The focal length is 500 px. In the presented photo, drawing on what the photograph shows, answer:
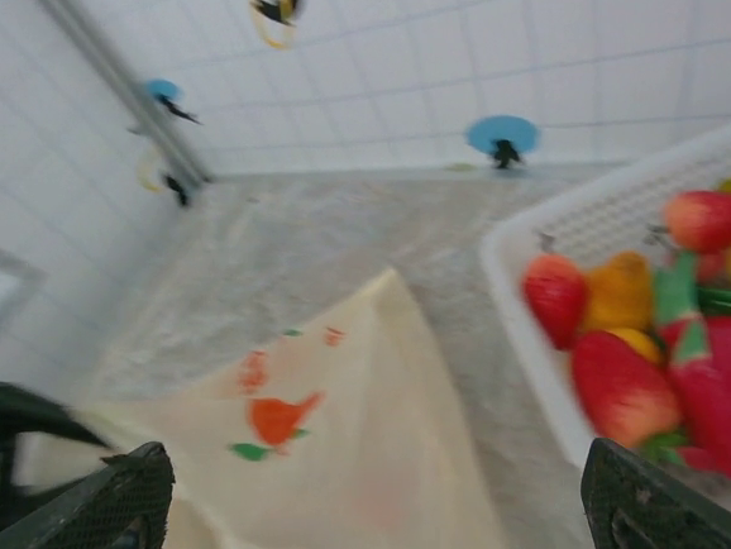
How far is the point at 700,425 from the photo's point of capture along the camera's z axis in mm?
286

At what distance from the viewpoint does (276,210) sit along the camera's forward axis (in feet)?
2.44

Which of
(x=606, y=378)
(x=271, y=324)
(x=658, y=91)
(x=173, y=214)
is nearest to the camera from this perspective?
(x=606, y=378)

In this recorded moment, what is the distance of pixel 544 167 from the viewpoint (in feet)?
1.99

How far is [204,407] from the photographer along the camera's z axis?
0.27 m

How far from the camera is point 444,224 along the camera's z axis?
1.932 ft

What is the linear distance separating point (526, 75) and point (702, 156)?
0.708 ft

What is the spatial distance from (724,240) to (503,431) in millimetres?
221

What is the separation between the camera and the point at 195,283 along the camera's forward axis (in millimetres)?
704

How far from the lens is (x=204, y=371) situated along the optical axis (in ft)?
1.92

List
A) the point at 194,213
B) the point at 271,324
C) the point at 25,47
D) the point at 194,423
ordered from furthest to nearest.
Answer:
the point at 194,213
the point at 25,47
the point at 271,324
the point at 194,423

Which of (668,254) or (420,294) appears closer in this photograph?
(668,254)

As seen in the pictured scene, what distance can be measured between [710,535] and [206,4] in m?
0.72

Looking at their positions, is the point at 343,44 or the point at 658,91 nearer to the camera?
the point at 658,91

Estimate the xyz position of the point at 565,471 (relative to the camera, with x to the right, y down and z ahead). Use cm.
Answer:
(15.2, 14.9, 36.9)

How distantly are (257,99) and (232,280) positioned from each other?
0.27m

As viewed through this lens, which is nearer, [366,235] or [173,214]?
[366,235]

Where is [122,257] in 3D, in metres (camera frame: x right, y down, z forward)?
(-0.408, -0.028, 0.826)

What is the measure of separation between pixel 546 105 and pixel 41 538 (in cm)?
59.2

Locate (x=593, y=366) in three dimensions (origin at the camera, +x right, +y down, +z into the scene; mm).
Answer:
(148, 59, 317)

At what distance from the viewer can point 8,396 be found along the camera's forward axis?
0.715 feet

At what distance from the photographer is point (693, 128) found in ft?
1.66

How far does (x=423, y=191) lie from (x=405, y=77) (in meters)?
0.14
